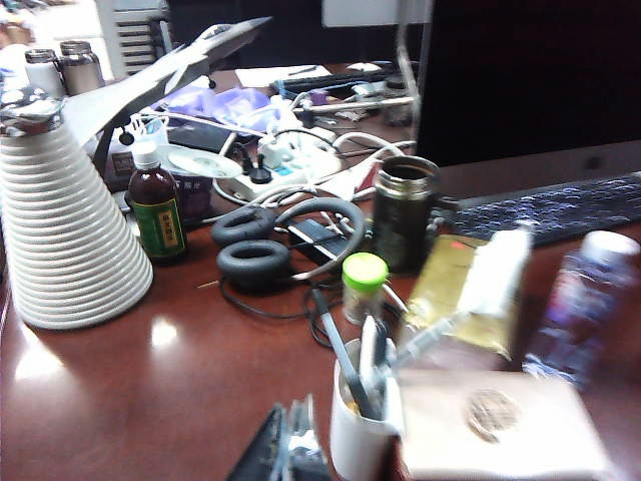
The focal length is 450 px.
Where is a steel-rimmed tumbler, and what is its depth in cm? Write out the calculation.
Pixel: (403, 212)
Edge pixels: (400, 272), (408, 155)
Apparent size = sqrt((408 - 400)**2 + (272 - 155)**2) = 117 px
Real size ~ 16.2 cm
Distance from the camera = focal length * real size / apparent size = 450 * 16.2 / 117 = 62.3 cm
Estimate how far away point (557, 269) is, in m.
0.659
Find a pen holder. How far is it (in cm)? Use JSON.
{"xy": [361, 432], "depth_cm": 36.7}
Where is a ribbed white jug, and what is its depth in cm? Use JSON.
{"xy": [60, 235], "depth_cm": 52.1}
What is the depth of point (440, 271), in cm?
51.5
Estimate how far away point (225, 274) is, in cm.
60.0
